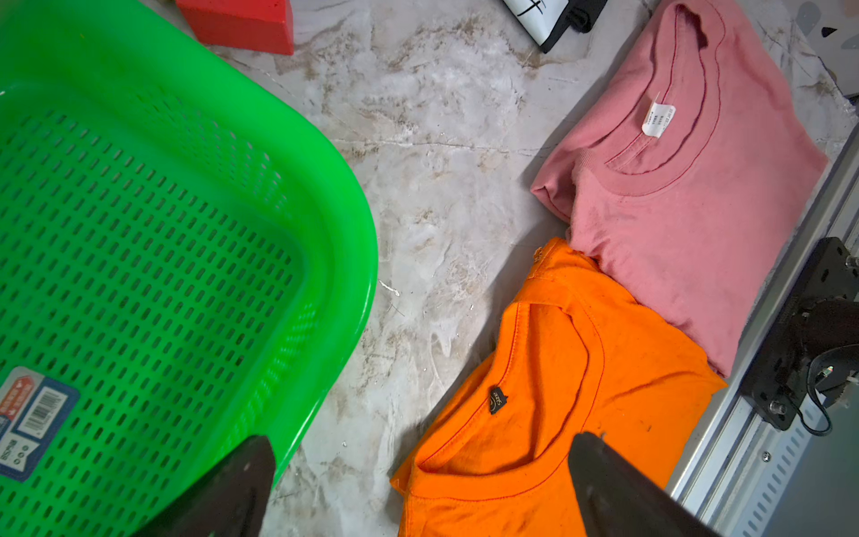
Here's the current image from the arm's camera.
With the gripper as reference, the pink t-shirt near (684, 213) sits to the right.
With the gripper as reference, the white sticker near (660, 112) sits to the right.
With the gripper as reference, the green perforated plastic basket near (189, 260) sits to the left.
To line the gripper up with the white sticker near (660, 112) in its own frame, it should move 19.6cm to the right and 8.9cm up.
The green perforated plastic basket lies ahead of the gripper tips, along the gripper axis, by 11.2cm.
